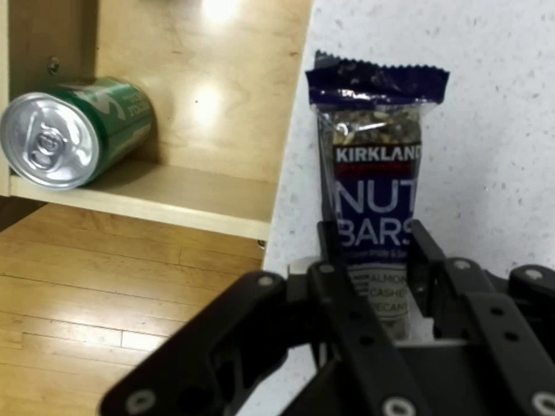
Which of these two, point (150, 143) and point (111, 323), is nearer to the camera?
point (150, 143)

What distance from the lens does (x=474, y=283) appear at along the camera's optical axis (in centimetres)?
11.2

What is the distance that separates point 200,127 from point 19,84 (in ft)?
0.408

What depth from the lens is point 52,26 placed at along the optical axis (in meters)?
0.273

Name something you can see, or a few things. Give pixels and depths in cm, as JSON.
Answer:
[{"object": "green Sprite can", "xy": [121, 116], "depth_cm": 27.0}, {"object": "nut bar", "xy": [376, 138], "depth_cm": 13.3}]

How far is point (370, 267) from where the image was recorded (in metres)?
0.150

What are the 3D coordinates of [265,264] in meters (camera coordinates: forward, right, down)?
(0.205, -0.006, 0.028)

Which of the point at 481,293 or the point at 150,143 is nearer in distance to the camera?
the point at 481,293

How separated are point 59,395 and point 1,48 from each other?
135.7 centimetres

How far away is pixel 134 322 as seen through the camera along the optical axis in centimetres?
121.8

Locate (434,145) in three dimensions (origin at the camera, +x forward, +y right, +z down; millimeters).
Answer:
(185, 70, -28)

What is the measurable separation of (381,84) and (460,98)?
6.4cm

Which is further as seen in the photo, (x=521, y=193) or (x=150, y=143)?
(x=150, y=143)

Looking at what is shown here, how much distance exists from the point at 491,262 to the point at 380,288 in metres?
0.084

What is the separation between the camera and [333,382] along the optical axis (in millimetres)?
83

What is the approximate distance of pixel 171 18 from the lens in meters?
0.311

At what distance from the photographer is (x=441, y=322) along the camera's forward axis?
12.5cm

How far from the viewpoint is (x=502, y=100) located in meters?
0.178
